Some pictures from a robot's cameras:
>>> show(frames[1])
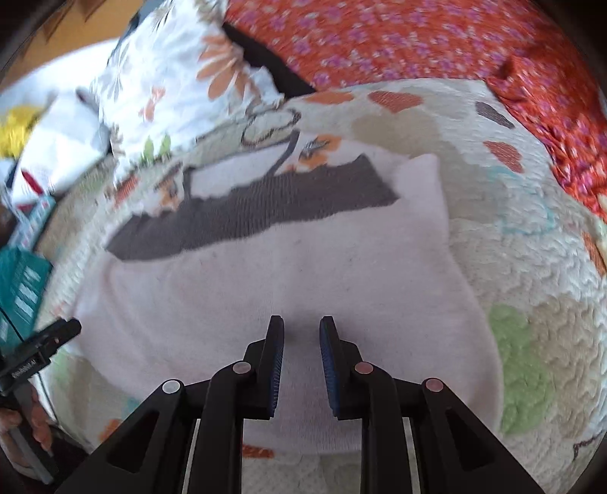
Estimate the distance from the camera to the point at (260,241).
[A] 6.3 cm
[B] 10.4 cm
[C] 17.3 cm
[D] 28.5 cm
[C]
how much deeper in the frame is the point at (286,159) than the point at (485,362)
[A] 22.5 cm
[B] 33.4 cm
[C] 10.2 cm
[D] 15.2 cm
[D]
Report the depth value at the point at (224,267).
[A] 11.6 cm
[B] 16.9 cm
[B]
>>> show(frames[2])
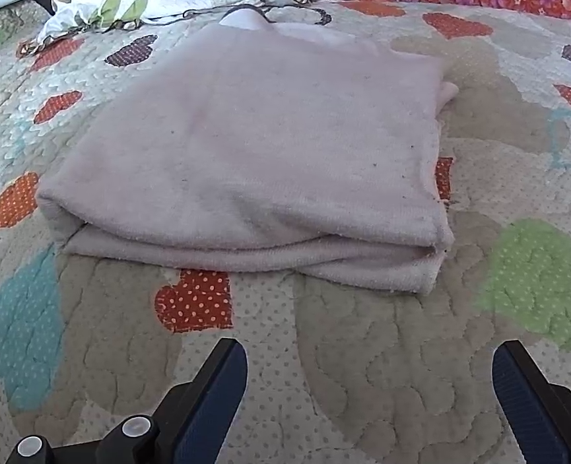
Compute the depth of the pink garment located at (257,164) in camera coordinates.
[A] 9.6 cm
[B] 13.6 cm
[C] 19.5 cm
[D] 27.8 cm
[C]
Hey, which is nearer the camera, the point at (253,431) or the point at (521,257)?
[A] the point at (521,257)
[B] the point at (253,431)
[B]
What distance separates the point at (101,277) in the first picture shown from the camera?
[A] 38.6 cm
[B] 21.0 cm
[B]
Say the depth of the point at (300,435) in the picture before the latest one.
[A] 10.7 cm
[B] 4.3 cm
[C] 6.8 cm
[A]
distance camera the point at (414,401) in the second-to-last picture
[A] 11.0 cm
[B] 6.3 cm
[B]
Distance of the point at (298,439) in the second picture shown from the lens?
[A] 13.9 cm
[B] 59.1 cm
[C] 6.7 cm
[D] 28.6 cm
[A]
